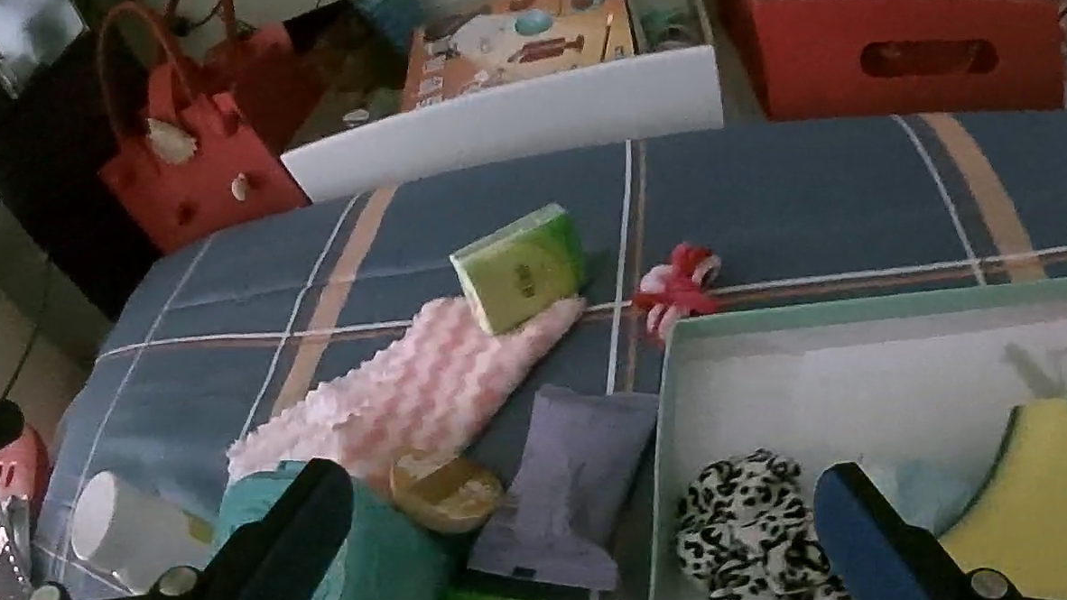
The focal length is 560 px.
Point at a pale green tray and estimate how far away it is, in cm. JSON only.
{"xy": [884, 315], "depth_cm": 22.0}
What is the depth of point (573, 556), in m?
0.195
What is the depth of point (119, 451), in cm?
32.2
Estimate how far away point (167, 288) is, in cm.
45.4
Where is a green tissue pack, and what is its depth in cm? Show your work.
Position in the image: (518, 280)
Edges: (469, 298), (580, 242)
Size in pixels = √((580 - 469)² + (298 - 242)²) = 124 px
Physical size ≈ 6.4 cm
Distance = focal length × physical size / size in pixels = 560 × 6.4 / 124 = 28.9 cm
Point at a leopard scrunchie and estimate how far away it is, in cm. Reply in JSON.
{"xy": [757, 541], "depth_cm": 16.0}
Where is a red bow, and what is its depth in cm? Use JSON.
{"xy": [680, 288], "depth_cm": 26.0}
